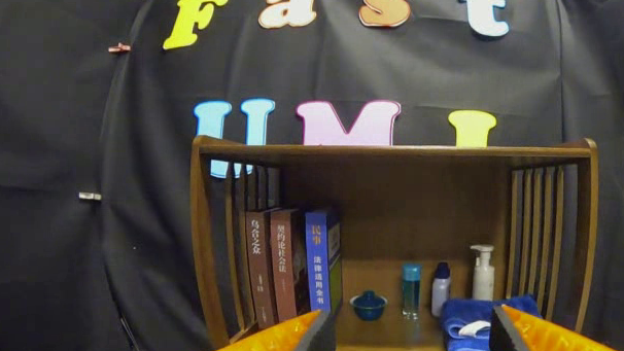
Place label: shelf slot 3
Operator: Which is farther out, the spot at <543, 34> or the spot at <327, 187>? Format: JSON
Robot: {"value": "spot at <543, 34>"}
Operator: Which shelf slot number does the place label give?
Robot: Slot 3
Operator: The folded blue towel at <474, 331> or the spot at <495, 144>: which one is farther away from the camera? Format: JSON
Robot: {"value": "spot at <495, 144>"}
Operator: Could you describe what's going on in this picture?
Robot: A wooden shelf stands against a black cloth backdrop decorated with colourful cut-out letters. On it are three thick books with Chinese titles, a small lidded blue pot, a few bottles and a blue cloth. Two orange and black gripper fingers reach in from the bottom of the view.
Operator: At what distance from the camera does the small blue bowl at <368, 305> appear? Measure in cm. Format: JSON
Robot: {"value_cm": 61.1}
Operator: Next, the distance between the small blue bowl at <368, 305> and the folded blue towel at <474, 331>. Measure in cm. Format: JSON
Robot: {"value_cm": 23.9}
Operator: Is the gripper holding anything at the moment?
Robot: Nothing that can be seen.
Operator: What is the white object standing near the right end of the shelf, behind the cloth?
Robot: It is a white pump bottle.
